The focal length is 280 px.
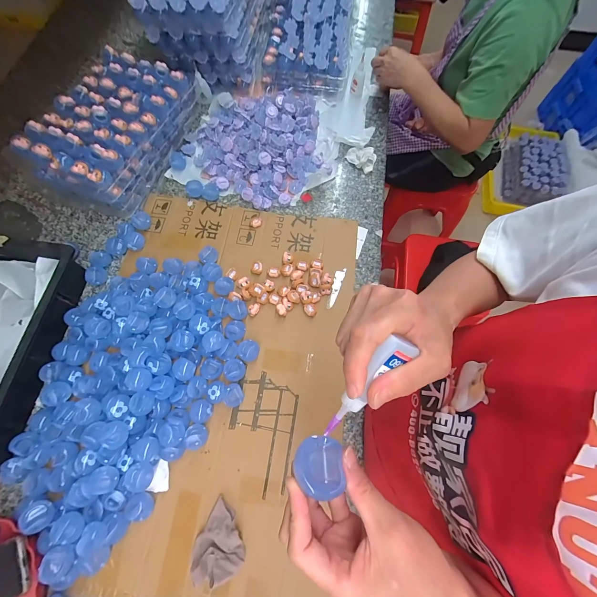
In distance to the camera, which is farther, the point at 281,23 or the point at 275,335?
the point at 281,23

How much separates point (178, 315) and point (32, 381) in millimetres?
295

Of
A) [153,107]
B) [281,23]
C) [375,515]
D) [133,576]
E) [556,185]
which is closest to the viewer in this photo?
[375,515]

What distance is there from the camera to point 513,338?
0.222 meters

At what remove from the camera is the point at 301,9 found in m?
0.823

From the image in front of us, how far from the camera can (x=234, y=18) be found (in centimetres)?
70.4

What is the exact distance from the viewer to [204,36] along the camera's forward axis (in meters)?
0.700

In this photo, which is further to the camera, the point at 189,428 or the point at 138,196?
the point at 138,196

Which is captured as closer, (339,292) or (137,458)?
(137,458)

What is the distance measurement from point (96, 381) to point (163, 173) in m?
0.525

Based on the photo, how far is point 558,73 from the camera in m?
1.629

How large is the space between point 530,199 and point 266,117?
152.9 cm

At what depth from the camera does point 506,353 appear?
21.7cm

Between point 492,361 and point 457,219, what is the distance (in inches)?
44.10

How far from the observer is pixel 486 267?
0.314 metres

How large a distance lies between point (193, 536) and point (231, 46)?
1080 mm

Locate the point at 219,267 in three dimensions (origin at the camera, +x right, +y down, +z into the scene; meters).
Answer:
(-0.175, -0.068, 0.612)

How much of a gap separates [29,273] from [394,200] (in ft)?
3.706

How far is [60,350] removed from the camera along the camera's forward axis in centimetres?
55.7

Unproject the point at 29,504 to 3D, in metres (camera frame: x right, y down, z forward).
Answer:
(-0.436, 0.334, 0.452)

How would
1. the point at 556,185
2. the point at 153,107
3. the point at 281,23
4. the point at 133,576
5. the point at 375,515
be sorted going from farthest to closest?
the point at 556,185 → the point at 281,23 → the point at 153,107 → the point at 133,576 → the point at 375,515

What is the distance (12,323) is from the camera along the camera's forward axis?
56.0 centimetres

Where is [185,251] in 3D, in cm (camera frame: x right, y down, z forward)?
(-26.9, -11.3, 66.2)
